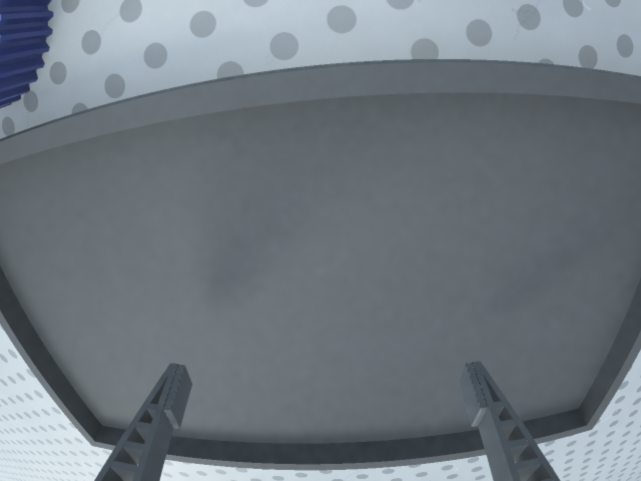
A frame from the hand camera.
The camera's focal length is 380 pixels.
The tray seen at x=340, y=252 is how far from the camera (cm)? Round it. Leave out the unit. 11
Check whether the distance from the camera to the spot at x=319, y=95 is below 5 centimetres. No.
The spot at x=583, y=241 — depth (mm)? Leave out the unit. 106
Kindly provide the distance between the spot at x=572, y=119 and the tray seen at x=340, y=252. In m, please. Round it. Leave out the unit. 0.08
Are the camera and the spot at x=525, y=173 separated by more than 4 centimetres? Yes.
